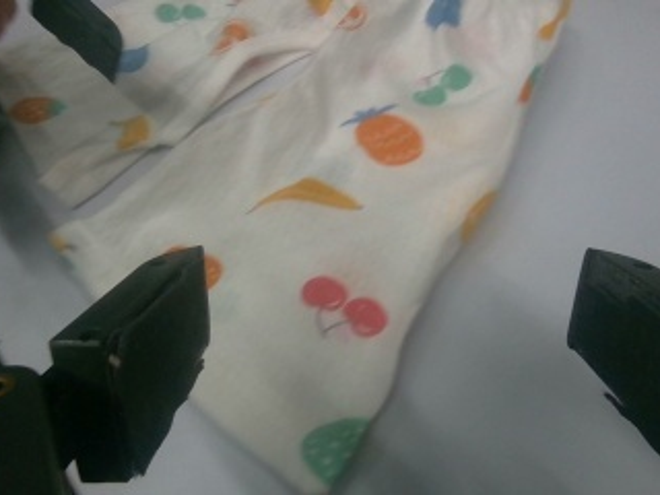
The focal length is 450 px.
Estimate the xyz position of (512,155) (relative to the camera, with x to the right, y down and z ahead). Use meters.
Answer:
(0.082, -0.041, 0.197)

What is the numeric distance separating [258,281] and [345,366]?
4.9 cm

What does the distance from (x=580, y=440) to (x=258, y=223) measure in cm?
14.1

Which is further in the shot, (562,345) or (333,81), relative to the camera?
(333,81)

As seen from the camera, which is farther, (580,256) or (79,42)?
(79,42)

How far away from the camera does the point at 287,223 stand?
19.2 cm

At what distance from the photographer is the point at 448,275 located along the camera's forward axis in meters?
0.168

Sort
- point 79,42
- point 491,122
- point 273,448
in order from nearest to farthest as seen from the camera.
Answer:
point 273,448, point 79,42, point 491,122

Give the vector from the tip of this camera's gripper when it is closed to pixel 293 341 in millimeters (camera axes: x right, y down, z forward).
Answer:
(-25, 27, 50)

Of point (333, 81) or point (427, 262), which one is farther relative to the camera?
point (333, 81)

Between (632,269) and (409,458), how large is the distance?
0.296 feet

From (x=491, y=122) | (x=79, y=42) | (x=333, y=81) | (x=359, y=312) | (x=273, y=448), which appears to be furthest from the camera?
(x=333, y=81)

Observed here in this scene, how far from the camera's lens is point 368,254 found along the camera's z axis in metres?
0.178

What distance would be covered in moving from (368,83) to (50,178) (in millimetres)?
169

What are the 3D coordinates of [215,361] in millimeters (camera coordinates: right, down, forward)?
(-41, 41, 162)

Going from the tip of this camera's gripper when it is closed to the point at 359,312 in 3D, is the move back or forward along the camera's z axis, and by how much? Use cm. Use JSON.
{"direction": "forward", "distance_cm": 5.3}

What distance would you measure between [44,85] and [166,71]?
76mm

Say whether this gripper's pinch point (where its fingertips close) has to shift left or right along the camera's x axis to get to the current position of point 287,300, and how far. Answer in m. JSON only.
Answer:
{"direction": "left", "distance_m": 0.028}

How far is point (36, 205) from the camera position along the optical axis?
0.719 feet

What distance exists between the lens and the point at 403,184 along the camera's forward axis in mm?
195

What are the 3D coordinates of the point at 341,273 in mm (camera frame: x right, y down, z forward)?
(5, 10, 175)

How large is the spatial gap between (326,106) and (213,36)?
4.07 inches

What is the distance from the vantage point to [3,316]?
0.613ft

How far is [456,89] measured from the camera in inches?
8.73

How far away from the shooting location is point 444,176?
19.5 cm

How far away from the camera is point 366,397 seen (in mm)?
148

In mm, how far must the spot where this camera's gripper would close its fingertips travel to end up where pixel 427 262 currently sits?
66
